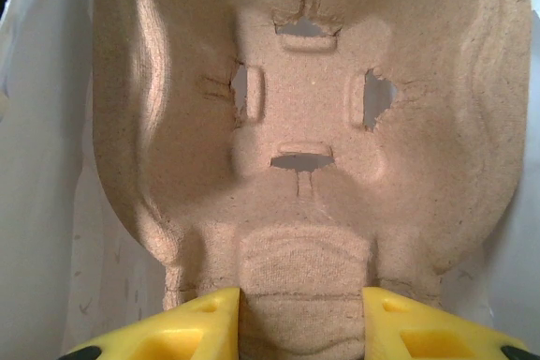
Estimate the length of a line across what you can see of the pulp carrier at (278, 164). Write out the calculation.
Actual size ≈ 10.3 cm
Edge pixels: (97, 164), (521, 164)
Size in pixels = 521 - 97 = 424 px
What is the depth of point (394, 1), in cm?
10.6
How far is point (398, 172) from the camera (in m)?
0.112
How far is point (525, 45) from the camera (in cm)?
8.8
